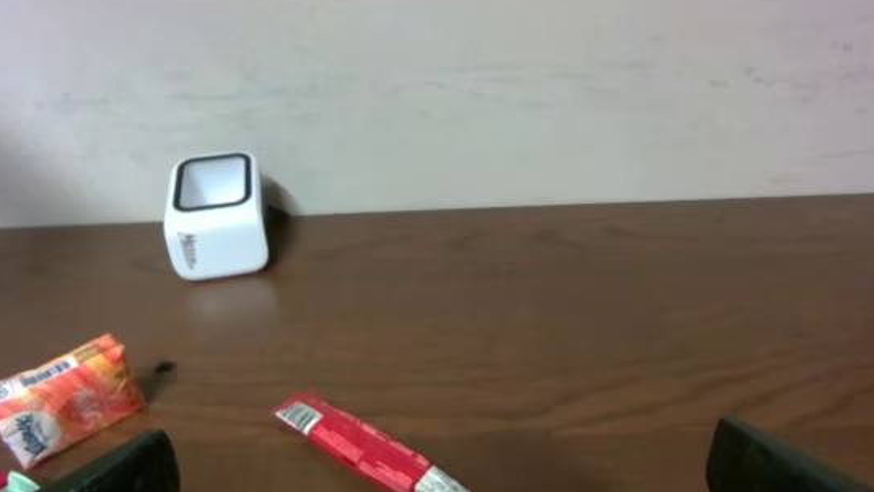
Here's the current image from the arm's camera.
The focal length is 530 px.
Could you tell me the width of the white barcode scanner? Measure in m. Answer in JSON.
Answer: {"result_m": 0.087}
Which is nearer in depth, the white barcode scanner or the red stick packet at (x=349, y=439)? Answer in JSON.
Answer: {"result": "red stick packet"}
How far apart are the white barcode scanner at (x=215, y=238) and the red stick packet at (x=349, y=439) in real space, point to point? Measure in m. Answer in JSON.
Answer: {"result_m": 0.265}
